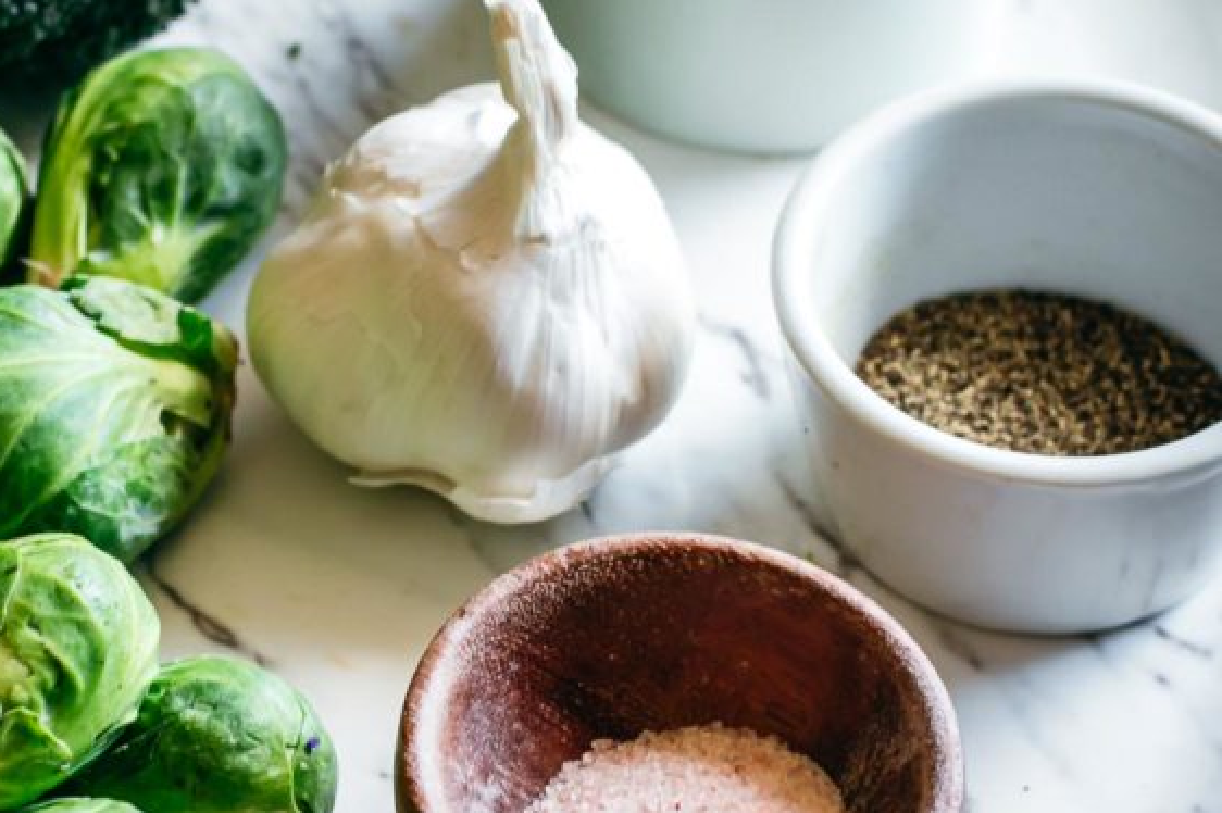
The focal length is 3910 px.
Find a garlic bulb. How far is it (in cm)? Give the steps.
Position in the image: (483, 292)
Edge pixels: (416, 483), (562, 48)
Size in pixels = sqrt((562 - 416)^2 + (483 - 48)^2) = 459 px
True size: about 5.5 cm
Depth = focal length * true size / size in pixels = 3910 * 5.5 / 459 = 46.9 cm
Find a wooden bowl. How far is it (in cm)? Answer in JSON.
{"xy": [666, 681], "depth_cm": 44.9}
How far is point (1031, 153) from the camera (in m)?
0.487
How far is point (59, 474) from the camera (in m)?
0.454
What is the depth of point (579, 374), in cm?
46.6
